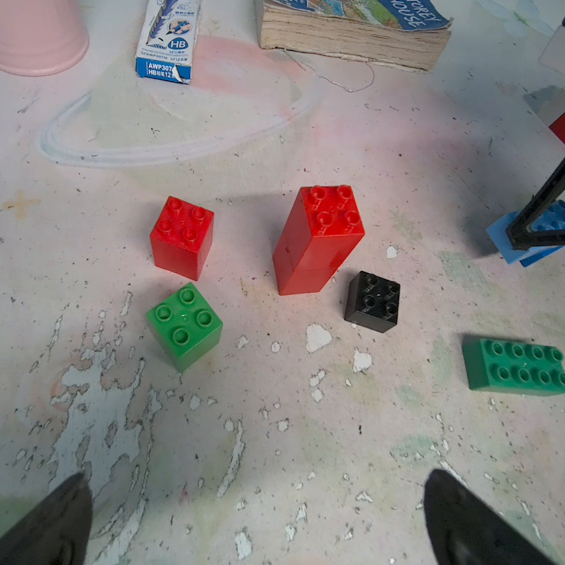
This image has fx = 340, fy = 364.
Operator: Consider two statements: the black cube at pixel 374,292 is to the right of the green cube at pixel 185,324, and the black cube at pixel 374,292 is to the left of the green cube at pixel 185,324. Which statement fails, the first claim or the second claim?
Options: the first claim | the second claim
Robot: the second claim
Operator: Viewing this image upside down (turned, not mirrored), which side of the green cube at pixel 185,324 is the black cube at pixel 374,292 on, left or right?
Options: right | left
Robot: left
Operator: Rotating the picture 90 degrees counterclockwise, which would sit farther left, the green cube at pixel 185,324 or the red cube at pixel 182,233?
Options: the red cube | the green cube
Robot: the red cube
